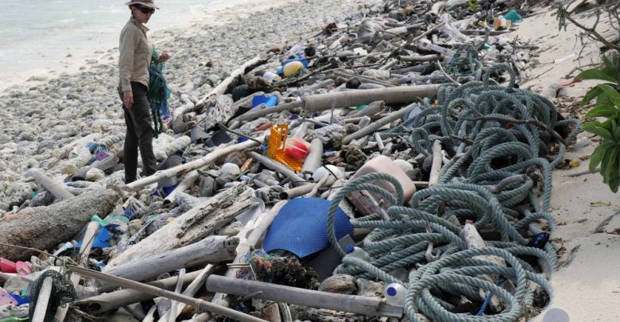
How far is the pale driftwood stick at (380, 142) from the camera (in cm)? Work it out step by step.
Edges: (375, 132), (383, 150)
Real span ≈ 18.7 cm
Apparent span = √((383 - 375)² + (150 - 132)²) = 20 px
Focal length ≈ 650 px
Depth = focal length · real span / apparent span = 650 · 18.7 / 20 = 607.8 cm
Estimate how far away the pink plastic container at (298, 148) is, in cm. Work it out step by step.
Edges: (285, 142), (309, 152)
Real span ≈ 24.2 cm
Apparent span = √((309 - 285)² + (152 - 142)²) = 26 px
Depth = focal length · real span / apparent span = 650 · 24.2 / 26 = 605.0 cm
